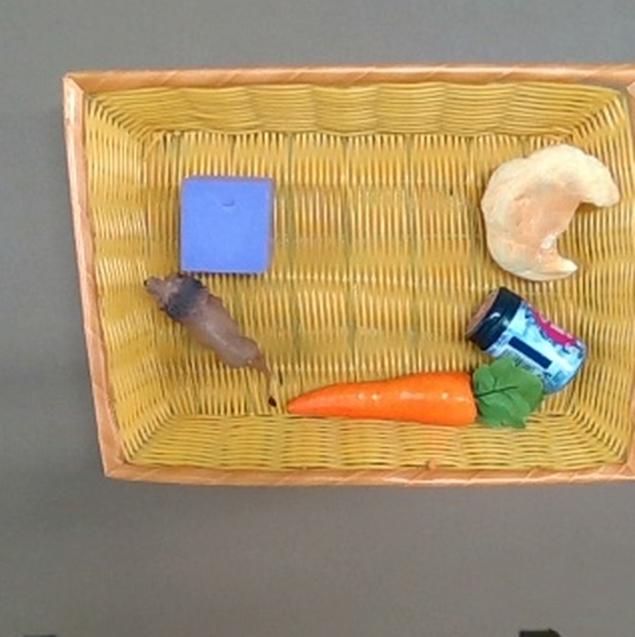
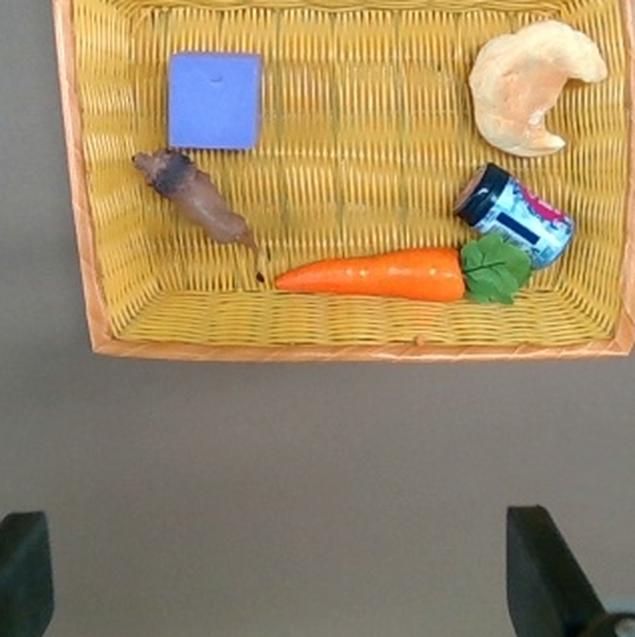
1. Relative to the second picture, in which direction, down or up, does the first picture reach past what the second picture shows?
Up.
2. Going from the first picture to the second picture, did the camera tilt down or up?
Down.
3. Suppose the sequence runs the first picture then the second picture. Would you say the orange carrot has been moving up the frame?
Yes.
